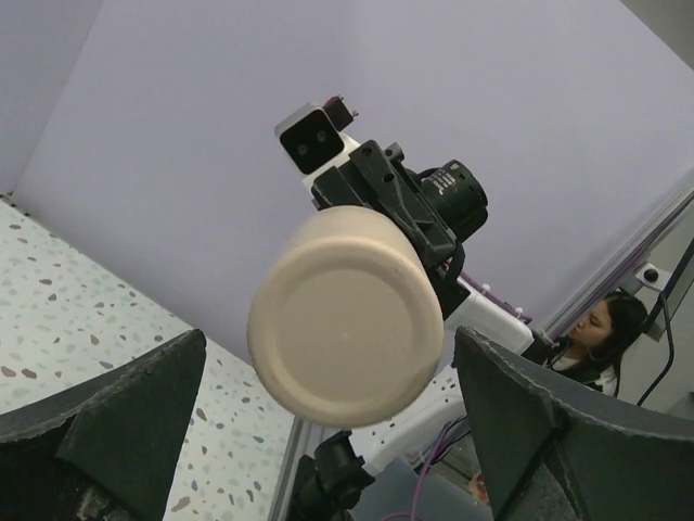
Which lies at the greater depth: pixel column 157, row 422 or pixel column 85, row 291? Return JSON.
=> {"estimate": "pixel column 85, row 291"}
I'm checking: pixel column 500, row 478 further than 0.2m from the camera? Return JSON.
=> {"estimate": false}
Depth of pixel column 215, row 40 from the viewer (m)? Return JSON.
=> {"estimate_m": 0.741}
Can you measure pixel column 349, row 335 to pixel column 500, row 478 (m)? Return JSON.
=> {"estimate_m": 0.054}
distance from camera to pixel column 215, row 284 (m)? Return JSON.
=> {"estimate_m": 0.884}
At what distance from the camera does pixel column 349, row 335 appear (m)? Return JSON.
=> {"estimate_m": 0.125}
